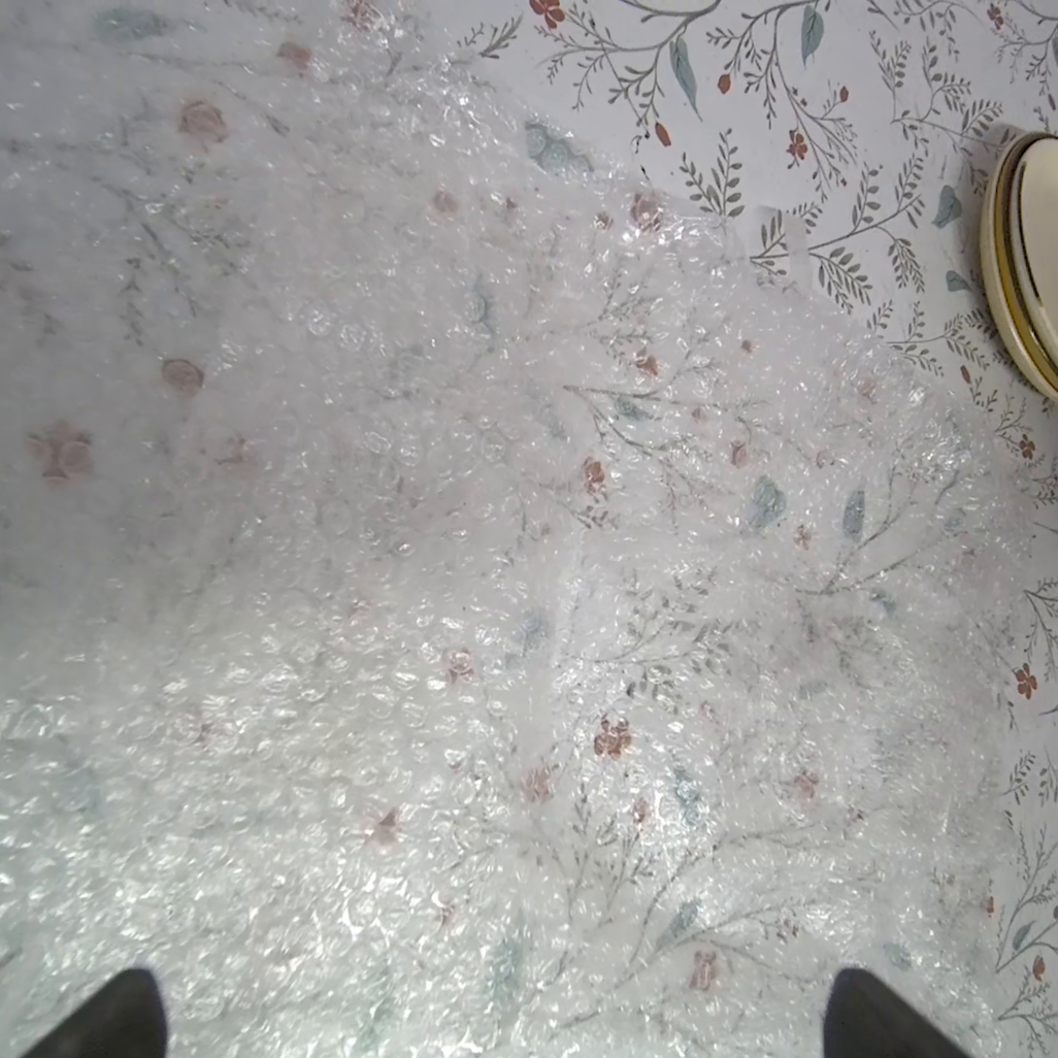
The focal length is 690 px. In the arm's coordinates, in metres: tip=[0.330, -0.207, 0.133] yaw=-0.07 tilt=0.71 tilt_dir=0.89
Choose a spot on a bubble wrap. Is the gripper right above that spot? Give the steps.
Bubble wrap: at (311, 599)
Where the gripper would land: (319, 833)
Error right in the image ≈ -0.005 m
Error up in the image ≈ 0.065 m
Image right, in the arm's axes = (cos(yaw), sin(yaw)) = (cos(-0.07), sin(-0.07)) = (0.998, -0.070)
Image up, in the arm's axes = (-sin(yaw), cos(yaw)) = (0.070, 0.998)
Move = error right × image right + error up × image up = -0.005 × (0.998, -0.070) + 0.065 × (0.070, 0.998) = (0.000, 0.065) m
Target = tip + move = (0.330, -0.207) + (0.000, 0.065) = (0.330, -0.142) m
Length of the move = √(0.000² + 0.065²) = 0.065 m
Lined up (within 0.02 m)? 0.065 ≥ 0.02, so no
